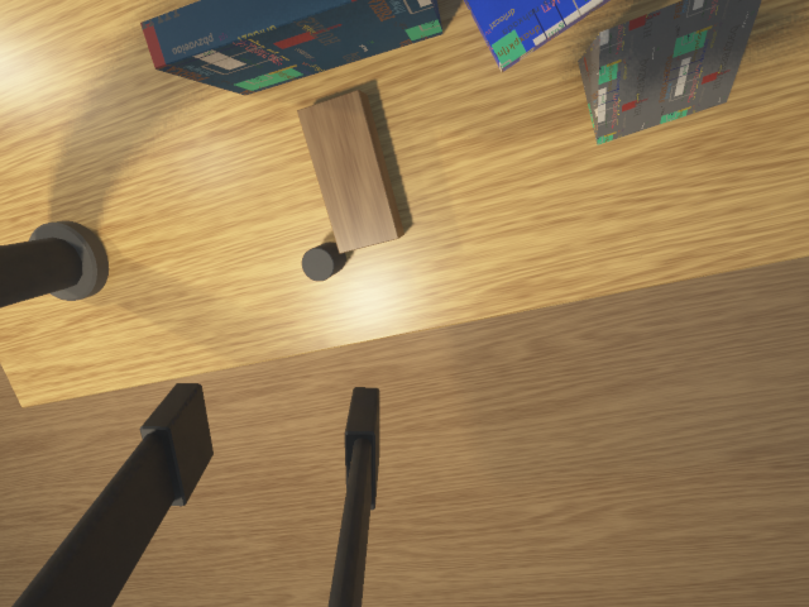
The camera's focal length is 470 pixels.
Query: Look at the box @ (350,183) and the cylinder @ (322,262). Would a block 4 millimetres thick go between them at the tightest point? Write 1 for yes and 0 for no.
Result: 1
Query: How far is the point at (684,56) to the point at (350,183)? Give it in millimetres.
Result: 277
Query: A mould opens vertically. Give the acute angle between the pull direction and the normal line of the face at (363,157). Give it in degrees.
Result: 0
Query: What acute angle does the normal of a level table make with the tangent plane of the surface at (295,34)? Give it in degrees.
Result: 0
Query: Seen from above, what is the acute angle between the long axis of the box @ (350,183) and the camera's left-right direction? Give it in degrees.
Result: 75
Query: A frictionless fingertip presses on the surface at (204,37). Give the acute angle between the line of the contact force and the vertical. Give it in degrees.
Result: 0
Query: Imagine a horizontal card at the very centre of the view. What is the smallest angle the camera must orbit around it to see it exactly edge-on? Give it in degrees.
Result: 71
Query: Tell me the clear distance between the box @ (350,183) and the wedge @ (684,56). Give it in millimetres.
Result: 184
